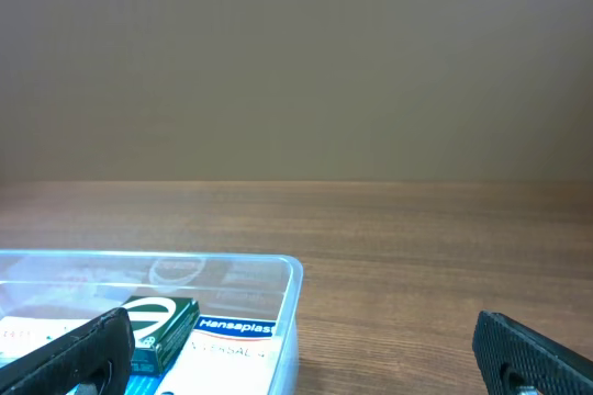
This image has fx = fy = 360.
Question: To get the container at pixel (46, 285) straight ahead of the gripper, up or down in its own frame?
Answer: down

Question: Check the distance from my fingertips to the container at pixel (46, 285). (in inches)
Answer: 13.5

